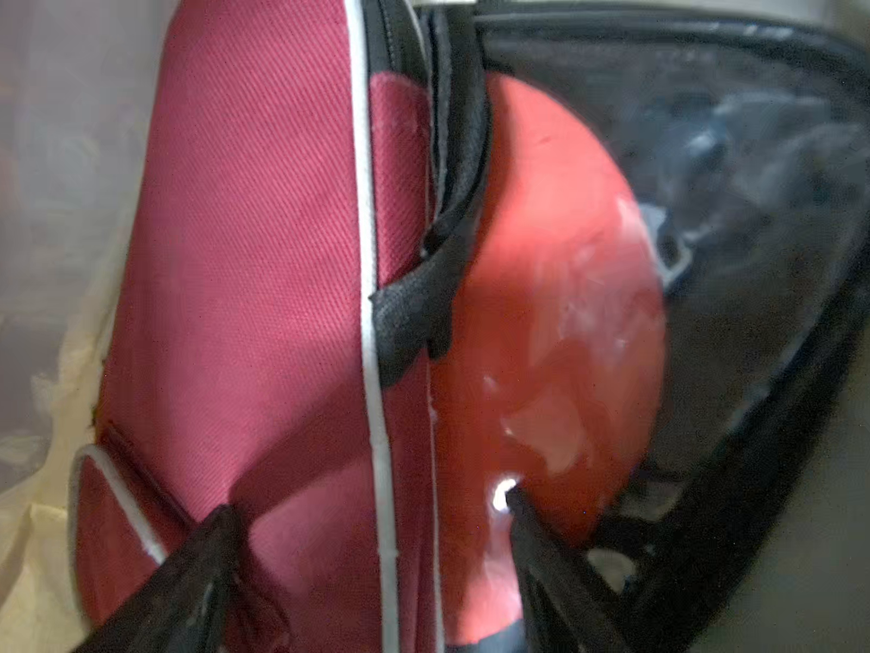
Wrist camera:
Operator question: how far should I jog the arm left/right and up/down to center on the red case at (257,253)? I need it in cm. left 3.1; up 6.2
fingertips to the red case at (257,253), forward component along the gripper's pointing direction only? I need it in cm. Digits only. 2.3
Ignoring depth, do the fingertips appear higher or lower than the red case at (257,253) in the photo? lower
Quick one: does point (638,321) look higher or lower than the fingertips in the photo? higher
